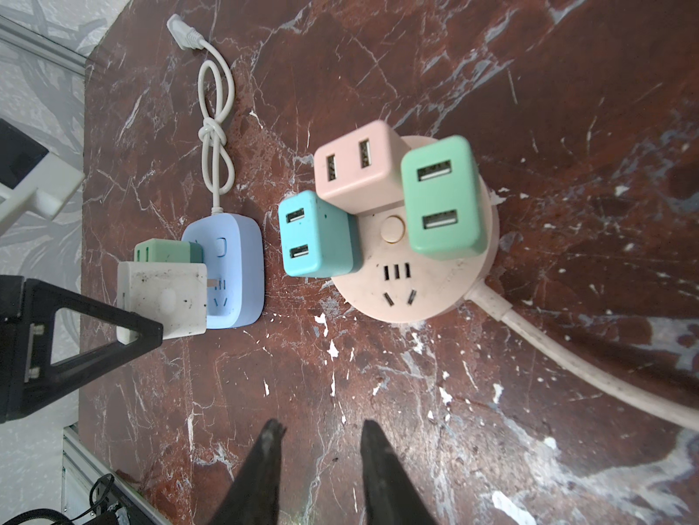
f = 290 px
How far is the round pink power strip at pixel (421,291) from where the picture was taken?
166 millimetres
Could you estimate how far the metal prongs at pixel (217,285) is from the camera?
254 millimetres
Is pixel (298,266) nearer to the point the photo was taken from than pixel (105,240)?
yes
